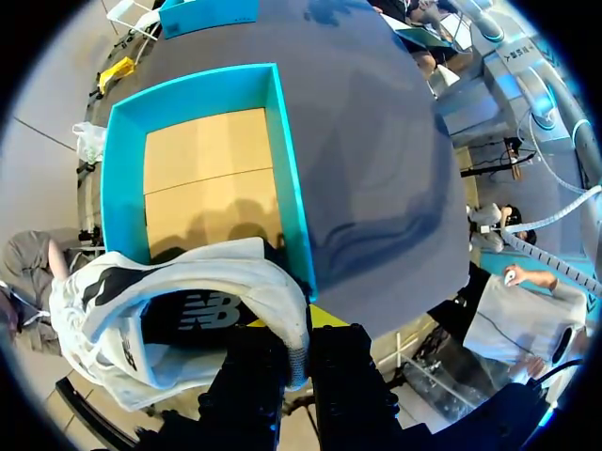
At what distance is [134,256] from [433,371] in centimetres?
219.7

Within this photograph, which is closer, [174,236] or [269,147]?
[174,236]

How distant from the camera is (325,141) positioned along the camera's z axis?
1.327 ft

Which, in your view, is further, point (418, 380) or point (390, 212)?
point (418, 380)

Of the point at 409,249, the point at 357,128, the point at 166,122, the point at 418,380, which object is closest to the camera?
the point at 166,122

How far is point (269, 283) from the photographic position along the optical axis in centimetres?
9.6

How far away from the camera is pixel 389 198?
0.443m

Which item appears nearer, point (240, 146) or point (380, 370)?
point (240, 146)

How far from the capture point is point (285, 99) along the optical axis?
15.09 inches

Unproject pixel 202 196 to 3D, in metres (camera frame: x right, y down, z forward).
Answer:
(-0.185, -0.063, 0.346)

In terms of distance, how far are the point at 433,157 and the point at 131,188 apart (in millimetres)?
773

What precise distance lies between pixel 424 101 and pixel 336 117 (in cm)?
41.1

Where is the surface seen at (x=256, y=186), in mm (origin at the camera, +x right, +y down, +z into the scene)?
(-83, -83, 370)

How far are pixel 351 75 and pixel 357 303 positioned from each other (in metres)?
0.606

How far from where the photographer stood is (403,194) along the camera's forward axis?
1.484 feet

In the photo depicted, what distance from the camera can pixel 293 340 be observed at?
3.21 inches

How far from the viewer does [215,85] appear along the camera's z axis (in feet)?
0.824

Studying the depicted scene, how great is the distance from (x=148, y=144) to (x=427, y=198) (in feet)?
2.357

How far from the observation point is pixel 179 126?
32.7cm

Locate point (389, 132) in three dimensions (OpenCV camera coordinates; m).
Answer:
(0.242, -0.262, 0.446)

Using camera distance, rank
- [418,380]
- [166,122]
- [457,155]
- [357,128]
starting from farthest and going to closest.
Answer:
[457,155]
[418,380]
[357,128]
[166,122]

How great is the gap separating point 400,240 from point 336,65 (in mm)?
515

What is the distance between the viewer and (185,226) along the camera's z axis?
33.9cm
